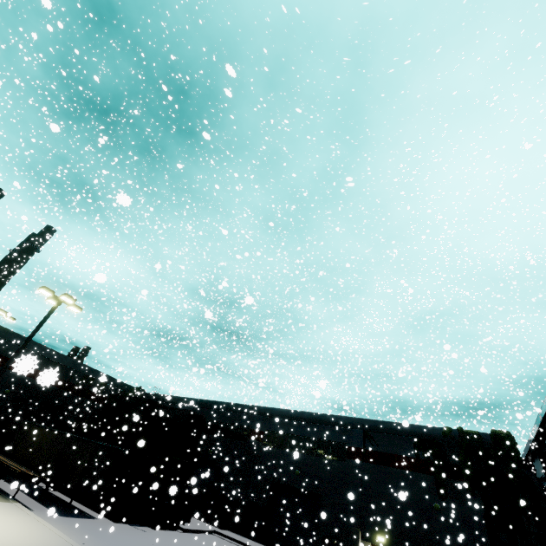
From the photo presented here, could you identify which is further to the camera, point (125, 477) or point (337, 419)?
point (337, 419)

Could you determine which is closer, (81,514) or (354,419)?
(81,514)

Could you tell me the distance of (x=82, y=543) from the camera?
47.7 feet

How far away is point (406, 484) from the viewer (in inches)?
867

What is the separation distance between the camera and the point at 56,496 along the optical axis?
2175 centimetres

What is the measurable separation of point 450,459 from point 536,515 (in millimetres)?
5250

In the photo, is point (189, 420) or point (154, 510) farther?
point (189, 420)

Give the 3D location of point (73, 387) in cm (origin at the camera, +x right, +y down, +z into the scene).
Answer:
(-2508, 1447, 3483)

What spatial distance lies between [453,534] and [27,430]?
34985mm

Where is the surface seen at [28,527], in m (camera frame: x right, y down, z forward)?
(-11.50, 11.96, 13.06)

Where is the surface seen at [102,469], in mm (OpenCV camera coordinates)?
(-11910, 13750, 19428)

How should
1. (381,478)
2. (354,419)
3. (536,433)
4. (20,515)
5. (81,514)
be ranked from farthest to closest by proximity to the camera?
(536,433) → (354,419) → (381,478) → (81,514) → (20,515)

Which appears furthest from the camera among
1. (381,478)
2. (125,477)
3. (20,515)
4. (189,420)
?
(189,420)

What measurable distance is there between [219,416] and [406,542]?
21.5m

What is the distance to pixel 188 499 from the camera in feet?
78.0

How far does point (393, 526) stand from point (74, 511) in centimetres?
2282

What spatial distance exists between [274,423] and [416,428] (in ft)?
46.2

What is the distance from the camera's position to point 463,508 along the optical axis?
19817 millimetres

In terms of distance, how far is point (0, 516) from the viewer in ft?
44.2

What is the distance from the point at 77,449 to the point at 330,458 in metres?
20.7

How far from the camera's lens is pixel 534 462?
3864 centimetres

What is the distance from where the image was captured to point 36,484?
56.8 ft

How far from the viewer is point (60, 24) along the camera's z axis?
7234 millimetres
